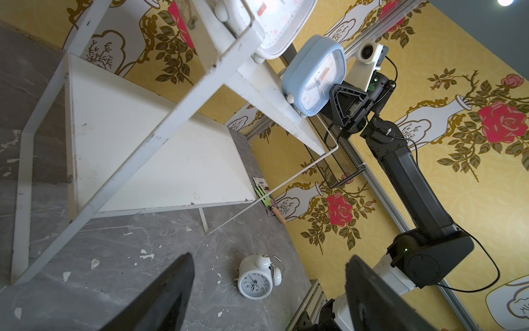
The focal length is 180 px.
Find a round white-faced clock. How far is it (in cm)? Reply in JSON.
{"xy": [259, 275], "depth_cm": 42.4}
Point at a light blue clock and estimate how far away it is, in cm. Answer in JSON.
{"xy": [316, 69], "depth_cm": 23.6}
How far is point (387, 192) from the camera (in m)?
0.72
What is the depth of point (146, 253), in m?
0.32
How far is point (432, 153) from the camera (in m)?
0.69
